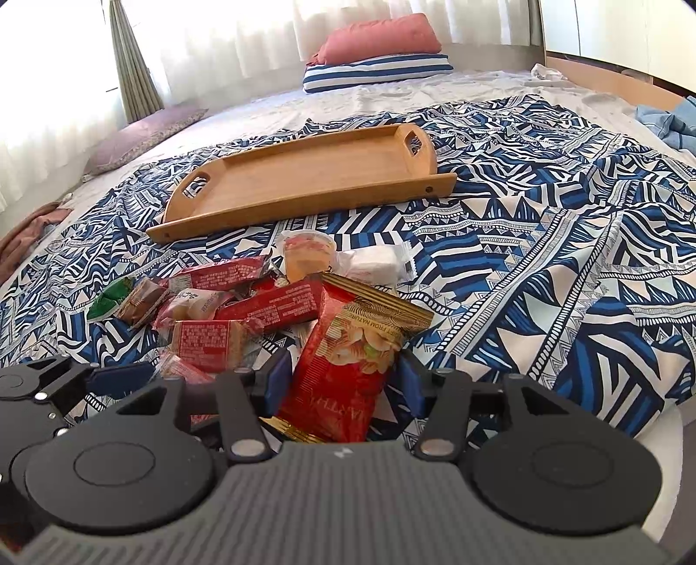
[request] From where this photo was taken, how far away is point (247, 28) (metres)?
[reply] 1.304 metres
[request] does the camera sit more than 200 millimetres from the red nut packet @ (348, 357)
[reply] no
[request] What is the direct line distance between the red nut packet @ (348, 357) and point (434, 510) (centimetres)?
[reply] 8.8 centimetres
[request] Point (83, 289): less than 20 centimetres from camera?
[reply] no
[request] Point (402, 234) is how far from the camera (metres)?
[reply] 0.290 metres
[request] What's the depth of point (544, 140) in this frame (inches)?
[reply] 17.0 inches
